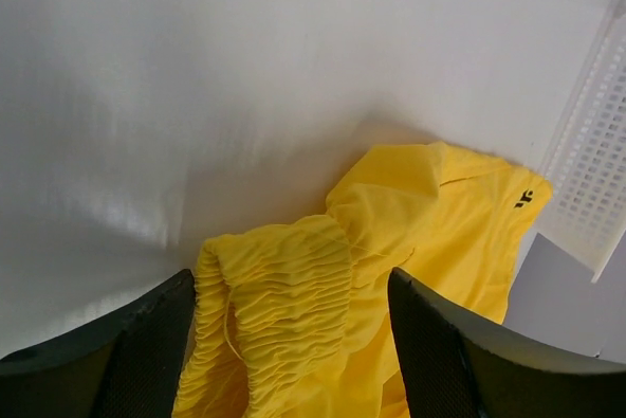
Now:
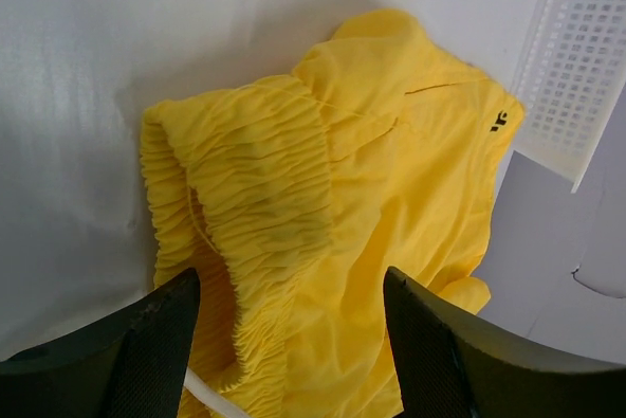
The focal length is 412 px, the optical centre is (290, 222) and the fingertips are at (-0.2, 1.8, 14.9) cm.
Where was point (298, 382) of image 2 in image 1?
out of view
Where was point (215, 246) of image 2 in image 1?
[240, 353]
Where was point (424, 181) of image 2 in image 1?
[436, 263]
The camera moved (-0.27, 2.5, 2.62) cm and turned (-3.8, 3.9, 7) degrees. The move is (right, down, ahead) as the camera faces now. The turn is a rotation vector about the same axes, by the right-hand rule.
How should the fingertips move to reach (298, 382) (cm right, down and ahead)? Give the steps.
Match in image 1: out of view, so can't triangulate
Depth: about 19.9 cm
Right of the camera = (x - centre x) * depth / focal length = (298 - 290) * 19.9 / 412 = 0.4 cm
Down from the camera = (y - centre y) * depth / focal length = (382 - 222) * 19.9 / 412 = 7.7 cm
Offset = (right, down, depth) - fingertips = (0.4, 7.7, 19.9) - (-0.2, 1.8, 14.9) = (0.6, 5.9, 5.0) cm
Would the fingertips close on that exact spot? no
